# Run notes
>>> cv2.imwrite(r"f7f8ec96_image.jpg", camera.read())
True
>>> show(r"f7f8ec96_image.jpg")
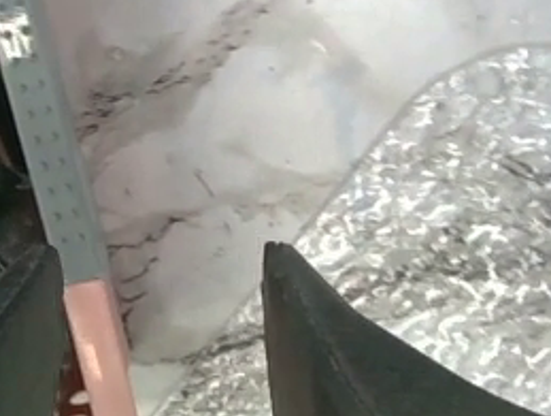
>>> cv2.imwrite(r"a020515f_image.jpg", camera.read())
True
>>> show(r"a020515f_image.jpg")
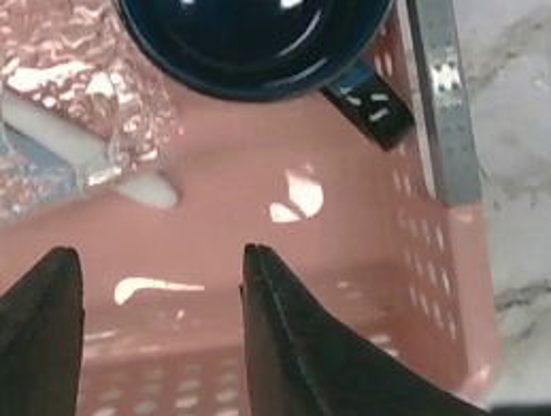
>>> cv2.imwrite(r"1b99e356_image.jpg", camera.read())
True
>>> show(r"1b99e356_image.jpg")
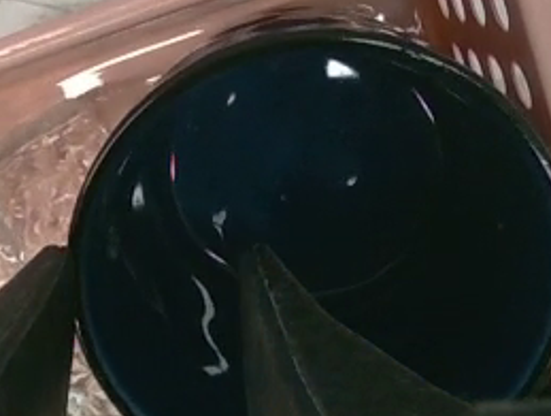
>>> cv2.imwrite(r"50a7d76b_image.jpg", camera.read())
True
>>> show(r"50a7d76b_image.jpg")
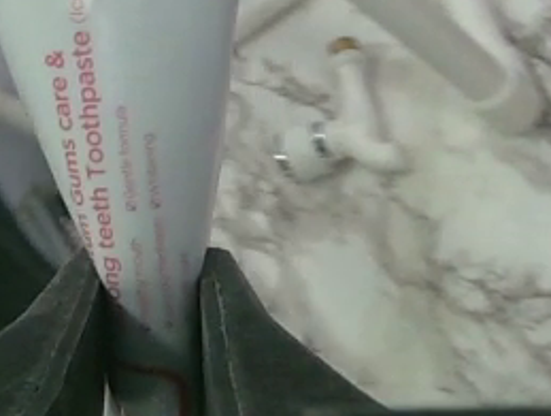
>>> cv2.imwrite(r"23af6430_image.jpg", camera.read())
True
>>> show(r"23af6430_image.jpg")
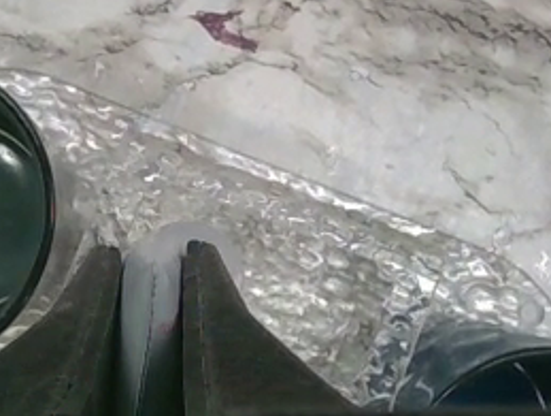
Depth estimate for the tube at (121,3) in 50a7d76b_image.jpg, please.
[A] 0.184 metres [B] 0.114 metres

[B]

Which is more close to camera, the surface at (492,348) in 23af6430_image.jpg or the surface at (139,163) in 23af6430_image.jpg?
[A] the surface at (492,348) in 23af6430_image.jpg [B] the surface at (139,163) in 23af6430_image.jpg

[A]

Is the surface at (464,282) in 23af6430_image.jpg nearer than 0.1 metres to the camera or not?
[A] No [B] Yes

[A]

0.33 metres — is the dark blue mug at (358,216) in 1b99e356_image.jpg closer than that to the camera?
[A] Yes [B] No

[A]

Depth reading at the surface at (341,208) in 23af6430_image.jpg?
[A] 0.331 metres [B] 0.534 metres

[A]

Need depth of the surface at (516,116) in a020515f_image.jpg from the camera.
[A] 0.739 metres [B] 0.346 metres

[B]

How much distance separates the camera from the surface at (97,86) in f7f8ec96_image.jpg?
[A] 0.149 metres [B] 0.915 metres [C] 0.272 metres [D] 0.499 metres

[C]

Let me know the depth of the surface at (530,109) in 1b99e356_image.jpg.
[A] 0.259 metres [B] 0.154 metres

[B]

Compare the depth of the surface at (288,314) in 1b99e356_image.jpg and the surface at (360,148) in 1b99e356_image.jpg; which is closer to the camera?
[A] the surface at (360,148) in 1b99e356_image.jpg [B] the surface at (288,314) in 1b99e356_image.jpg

[B]

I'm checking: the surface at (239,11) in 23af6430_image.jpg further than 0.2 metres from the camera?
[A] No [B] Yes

[B]

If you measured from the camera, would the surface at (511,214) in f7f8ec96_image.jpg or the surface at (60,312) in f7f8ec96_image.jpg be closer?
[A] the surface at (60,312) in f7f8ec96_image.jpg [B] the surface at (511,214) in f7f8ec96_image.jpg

[A]

